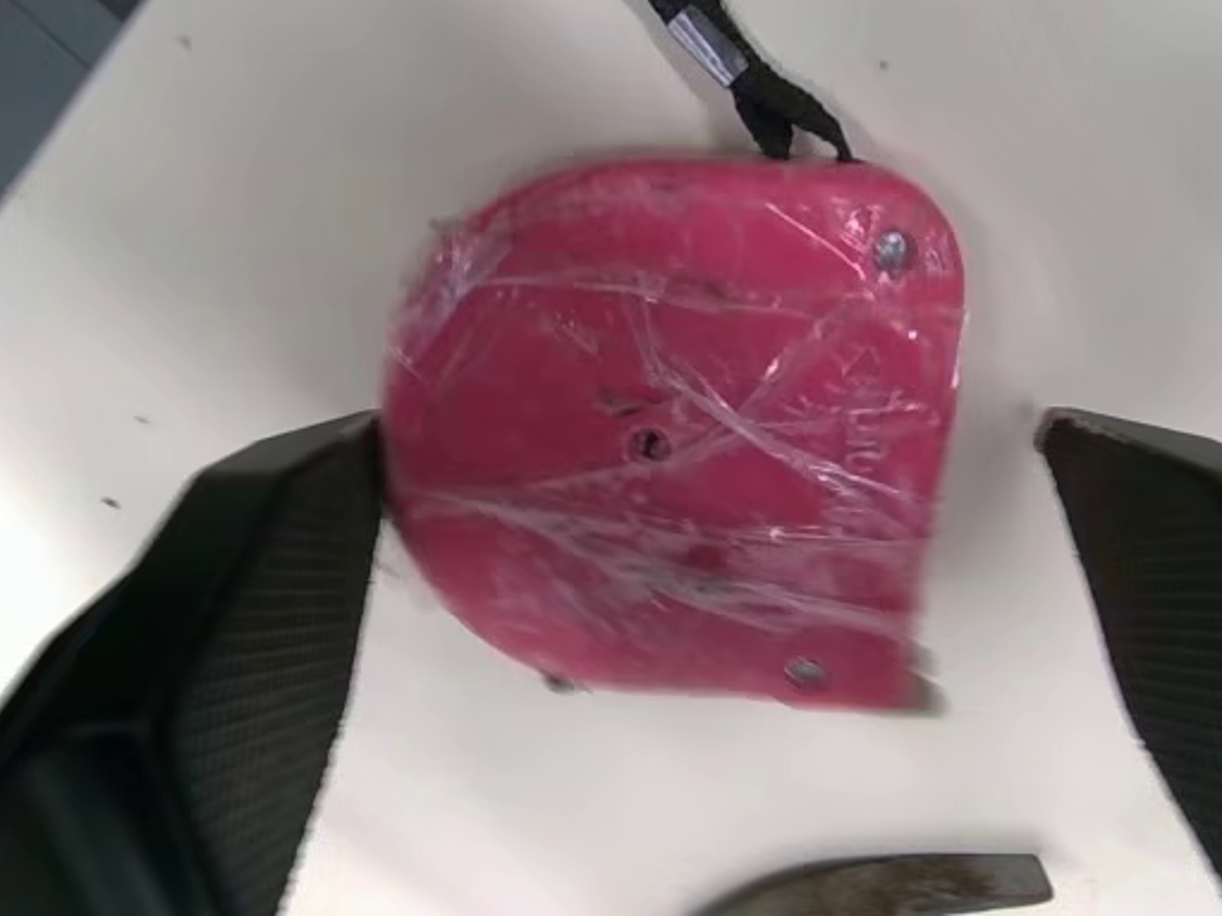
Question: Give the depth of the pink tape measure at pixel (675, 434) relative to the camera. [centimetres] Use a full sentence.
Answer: The camera sees the pink tape measure at pixel (675, 434) at a depth of 8.6 cm.

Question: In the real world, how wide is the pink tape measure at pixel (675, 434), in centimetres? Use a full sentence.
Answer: To fit around the pink tape measure at pixel (675, 434), the fingers should spread 5.4 cm.

